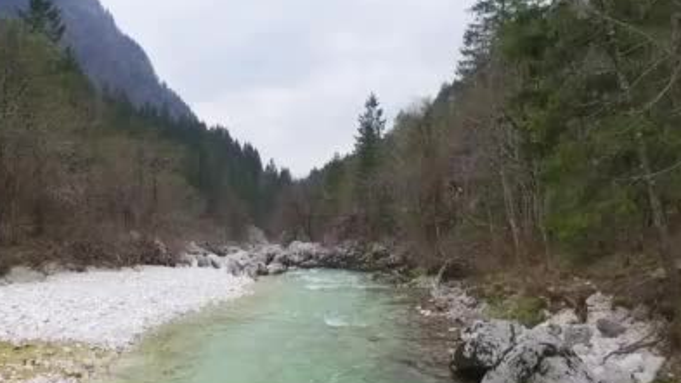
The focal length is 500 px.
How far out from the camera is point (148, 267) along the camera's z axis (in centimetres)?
2910

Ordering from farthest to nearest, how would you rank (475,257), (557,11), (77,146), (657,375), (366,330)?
1. (77,146)
2. (475,257)
3. (366,330)
4. (557,11)
5. (657,375)

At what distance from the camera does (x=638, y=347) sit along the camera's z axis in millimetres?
9806

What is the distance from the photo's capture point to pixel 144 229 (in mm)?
36805

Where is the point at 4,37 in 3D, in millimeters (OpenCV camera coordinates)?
(-15233, -6926, 22268)

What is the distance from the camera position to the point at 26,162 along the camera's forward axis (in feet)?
75.3

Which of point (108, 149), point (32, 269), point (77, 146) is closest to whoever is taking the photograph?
point (32, 269)

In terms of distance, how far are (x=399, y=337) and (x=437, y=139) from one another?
737 inches

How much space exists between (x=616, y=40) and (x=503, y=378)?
662cm

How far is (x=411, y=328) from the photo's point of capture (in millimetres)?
15167

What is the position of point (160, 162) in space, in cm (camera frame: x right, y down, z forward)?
(-1498, -236, 4070)

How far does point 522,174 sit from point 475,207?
23.5 ft

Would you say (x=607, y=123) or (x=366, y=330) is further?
(x=366, y=330)

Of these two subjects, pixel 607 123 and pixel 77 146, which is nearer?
pixel 607 123

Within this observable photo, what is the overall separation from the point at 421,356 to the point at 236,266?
26609 mm

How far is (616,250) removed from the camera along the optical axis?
60.1 feet

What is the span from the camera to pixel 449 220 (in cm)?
3154

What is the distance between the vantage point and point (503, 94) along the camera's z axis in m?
19.0

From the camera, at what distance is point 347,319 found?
1658 cm

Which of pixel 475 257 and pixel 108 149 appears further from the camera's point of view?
pixel 108 149

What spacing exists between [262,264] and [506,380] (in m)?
32.0

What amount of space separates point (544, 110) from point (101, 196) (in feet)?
96.9

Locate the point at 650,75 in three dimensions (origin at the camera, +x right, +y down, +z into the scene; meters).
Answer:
(5.87, -2.16, 10.08)
